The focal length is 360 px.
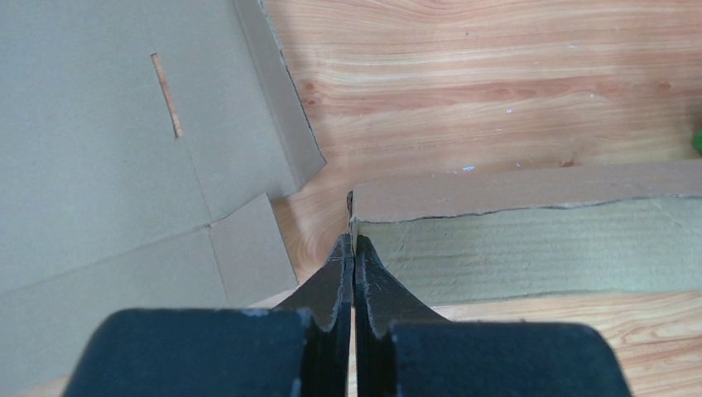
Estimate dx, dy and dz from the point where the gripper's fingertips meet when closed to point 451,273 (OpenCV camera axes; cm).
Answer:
(4.2, 1.3, 0.5)

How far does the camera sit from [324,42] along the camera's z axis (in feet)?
0.822

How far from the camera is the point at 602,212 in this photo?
5.99 inches

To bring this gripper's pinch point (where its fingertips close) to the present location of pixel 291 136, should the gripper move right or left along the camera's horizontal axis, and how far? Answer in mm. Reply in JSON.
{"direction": "left", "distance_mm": 42}

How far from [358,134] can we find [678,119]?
252mm

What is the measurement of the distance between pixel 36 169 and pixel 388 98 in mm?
233

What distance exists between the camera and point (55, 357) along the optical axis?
216 millimetres

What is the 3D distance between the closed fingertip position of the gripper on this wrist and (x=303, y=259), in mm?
98

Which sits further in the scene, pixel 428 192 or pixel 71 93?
pixel 71 93

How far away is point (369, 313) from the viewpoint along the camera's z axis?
74 millimetres

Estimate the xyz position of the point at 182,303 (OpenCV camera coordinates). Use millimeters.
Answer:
(-111, 65, 225)

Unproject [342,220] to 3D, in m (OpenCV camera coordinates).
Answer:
(-0.010, 0.012, 0.243)

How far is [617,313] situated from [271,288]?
0.815ft

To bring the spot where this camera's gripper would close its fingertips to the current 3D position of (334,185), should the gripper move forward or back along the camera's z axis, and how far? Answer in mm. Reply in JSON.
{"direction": "forward", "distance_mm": 95}

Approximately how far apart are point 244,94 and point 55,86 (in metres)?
0.120

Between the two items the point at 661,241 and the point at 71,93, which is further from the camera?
the point at 71,93

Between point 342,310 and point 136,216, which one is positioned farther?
point 136,216

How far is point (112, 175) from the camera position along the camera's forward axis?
0.747ft

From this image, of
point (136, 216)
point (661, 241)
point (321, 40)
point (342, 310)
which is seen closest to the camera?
point (342, 310)

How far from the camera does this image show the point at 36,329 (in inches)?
8.53

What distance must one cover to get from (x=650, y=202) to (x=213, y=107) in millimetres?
245

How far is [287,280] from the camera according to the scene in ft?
0.651

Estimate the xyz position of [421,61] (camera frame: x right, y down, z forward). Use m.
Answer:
(0.046, -0.101, 0.257)

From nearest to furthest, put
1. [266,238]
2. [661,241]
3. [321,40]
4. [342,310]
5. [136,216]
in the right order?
1. [342,310]
2. [661,241]
3. [266,238]
4. [136,216]
5. [321,40]

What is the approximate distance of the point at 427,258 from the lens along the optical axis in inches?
6.01

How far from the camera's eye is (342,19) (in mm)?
253

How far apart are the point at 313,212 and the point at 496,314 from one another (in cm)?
14.7
